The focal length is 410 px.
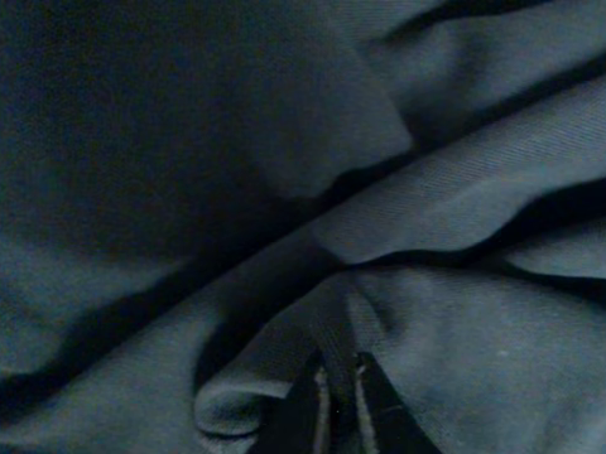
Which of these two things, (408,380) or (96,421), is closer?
(408,380)

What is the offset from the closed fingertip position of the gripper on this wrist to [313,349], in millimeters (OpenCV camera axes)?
(-6, -4, 6)

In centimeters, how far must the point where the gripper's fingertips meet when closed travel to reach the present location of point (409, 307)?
2.9

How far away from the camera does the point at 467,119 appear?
0.103m

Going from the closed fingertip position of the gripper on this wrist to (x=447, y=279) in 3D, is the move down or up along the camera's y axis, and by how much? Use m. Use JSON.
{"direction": "up", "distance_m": 0.019}

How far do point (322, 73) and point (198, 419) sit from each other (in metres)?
0.103

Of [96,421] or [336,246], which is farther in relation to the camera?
[96,421]

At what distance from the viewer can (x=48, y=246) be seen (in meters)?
0.124

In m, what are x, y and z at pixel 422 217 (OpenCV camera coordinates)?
(0.031, -0.002, 0.105)

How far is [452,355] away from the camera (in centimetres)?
11.2

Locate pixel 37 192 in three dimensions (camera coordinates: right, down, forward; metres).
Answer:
(-0.074, -0.010, 0.122)

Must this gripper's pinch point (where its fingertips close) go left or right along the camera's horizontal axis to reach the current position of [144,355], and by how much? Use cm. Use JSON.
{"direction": "left", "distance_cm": 5.5}

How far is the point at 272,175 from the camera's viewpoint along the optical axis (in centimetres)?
11.7

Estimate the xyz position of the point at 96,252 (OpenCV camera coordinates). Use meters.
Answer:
(-0.059, 0.007, 0.124)

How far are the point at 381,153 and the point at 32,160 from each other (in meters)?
0.096

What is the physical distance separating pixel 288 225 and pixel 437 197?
0.139 ft

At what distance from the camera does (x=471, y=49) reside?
0.099 m

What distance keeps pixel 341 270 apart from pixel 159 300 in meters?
0.056

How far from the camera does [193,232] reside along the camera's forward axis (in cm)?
12.2

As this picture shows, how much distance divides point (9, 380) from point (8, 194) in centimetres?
6.0

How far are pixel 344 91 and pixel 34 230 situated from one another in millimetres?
95

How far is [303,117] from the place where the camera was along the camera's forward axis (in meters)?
0.111

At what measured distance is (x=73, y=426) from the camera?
13.6cm

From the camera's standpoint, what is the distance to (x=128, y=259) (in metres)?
0.124
